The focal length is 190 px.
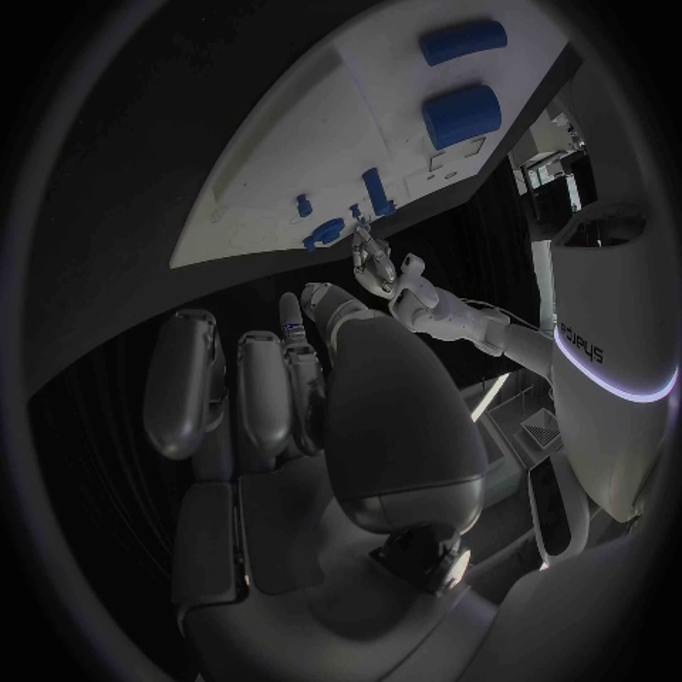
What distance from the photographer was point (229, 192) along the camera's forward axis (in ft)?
0.34

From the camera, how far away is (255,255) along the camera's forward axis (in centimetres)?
29.0

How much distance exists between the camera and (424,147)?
151mm

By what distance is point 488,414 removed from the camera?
2006 mm

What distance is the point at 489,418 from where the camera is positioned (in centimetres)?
195.7

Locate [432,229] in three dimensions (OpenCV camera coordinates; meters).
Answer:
(0.601, -0.550, 1.042)

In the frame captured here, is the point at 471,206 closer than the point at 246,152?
No

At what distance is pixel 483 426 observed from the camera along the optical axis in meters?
1.91

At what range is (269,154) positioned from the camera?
9.1 cm

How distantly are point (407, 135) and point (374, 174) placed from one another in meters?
0.05

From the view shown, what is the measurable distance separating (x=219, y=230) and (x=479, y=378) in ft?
5.66

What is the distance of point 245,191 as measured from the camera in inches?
4.35

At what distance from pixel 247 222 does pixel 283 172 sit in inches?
3.39

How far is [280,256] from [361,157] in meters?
0.28

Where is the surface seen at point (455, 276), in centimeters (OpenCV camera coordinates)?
(80.7, -34.0, 113.3)

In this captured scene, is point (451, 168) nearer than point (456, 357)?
Yes

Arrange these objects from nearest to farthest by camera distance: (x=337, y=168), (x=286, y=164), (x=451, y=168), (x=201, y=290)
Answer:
(x=286, y=164) < (x=337, y=168) < (x=451, y=168) < (x=201, y=290)

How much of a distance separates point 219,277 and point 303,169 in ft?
0.84

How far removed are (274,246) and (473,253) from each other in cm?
137.3

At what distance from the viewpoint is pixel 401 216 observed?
49.3 centimetres

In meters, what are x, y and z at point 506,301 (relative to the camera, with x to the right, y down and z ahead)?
(1.283, -0.223, 1.101)

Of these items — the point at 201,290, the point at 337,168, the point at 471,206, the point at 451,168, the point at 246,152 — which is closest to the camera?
the point at 246,152

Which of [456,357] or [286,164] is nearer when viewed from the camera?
[286,164]
